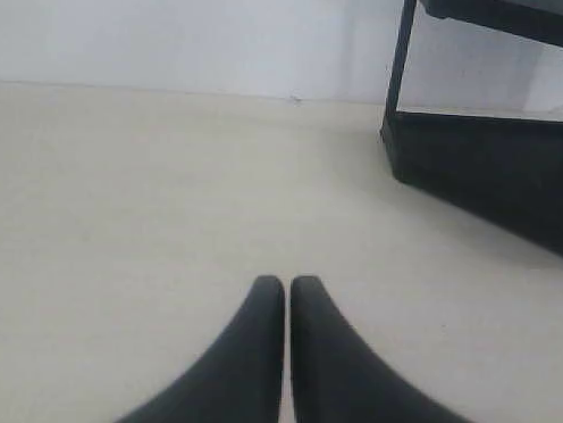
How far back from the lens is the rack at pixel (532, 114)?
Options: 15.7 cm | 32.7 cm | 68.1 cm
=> 68.1 cm
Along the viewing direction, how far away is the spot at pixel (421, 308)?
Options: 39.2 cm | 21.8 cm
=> 39.2 cm
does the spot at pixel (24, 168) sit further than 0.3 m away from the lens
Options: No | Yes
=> Yes
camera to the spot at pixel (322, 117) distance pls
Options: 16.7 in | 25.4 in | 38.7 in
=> 25.4 in
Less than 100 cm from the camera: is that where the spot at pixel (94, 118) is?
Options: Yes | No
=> Yes
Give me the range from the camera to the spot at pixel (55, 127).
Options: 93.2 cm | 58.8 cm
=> 58.8 cm
